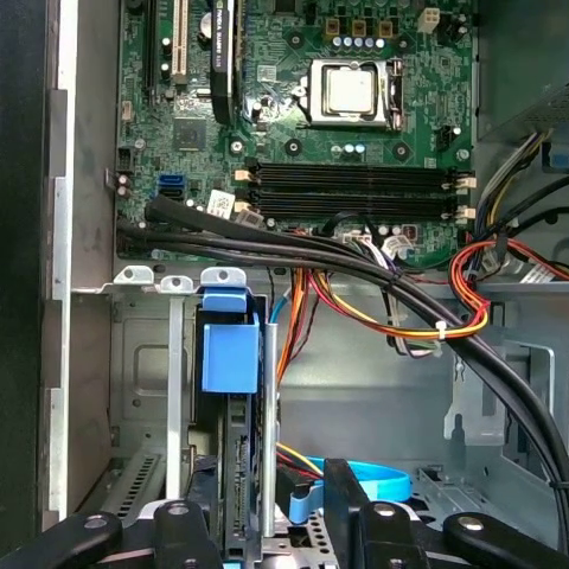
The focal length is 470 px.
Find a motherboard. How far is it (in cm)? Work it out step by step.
Position in the image: (280, 115)
Edge pixels: (119, 122), (471, 133)
Apparent size = sqrt((471 - 119)**2 + (133 - 122)**2) = 352 px
Physical size ~ 24.4 cm
Depth = focal length * physical size / apparent size = 470 * 24.4 / 352 = 32.6 cm
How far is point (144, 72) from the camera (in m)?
0.314
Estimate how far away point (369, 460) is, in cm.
33.9
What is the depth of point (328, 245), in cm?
26.2
